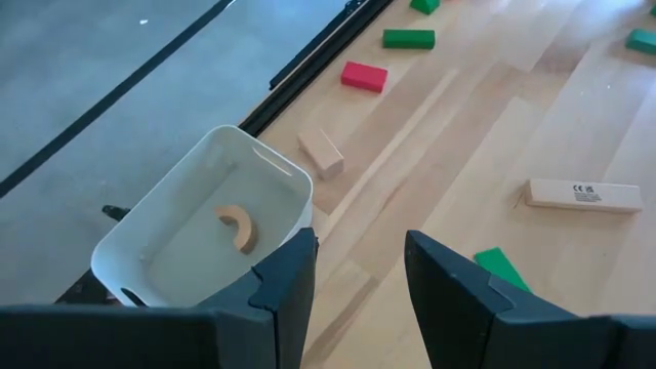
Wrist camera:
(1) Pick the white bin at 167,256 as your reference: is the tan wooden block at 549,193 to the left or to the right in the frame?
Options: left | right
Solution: right
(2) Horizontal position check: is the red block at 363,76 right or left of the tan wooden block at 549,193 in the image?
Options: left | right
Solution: left
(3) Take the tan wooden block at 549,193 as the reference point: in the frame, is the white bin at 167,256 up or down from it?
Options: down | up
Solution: down
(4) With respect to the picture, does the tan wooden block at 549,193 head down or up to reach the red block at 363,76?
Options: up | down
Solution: up
